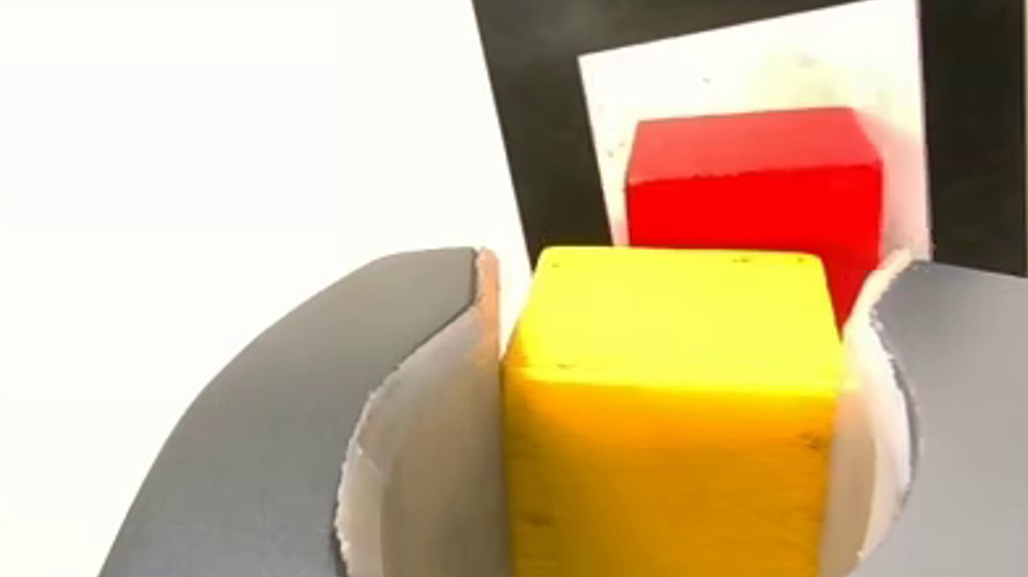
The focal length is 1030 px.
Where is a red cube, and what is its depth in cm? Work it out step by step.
Pixel: (788, 182)
Endpoints: (628, 216), (882, 216)
Span in the image = 882 - 628 = 254 px
Actual span ≈ 3.9 cm
Distance = focal length * actual span / span in the image = 1030 * 3.9 / 254 = 15.8 cm
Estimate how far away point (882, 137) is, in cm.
19.3
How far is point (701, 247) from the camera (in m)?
0.17
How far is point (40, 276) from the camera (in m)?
0.24
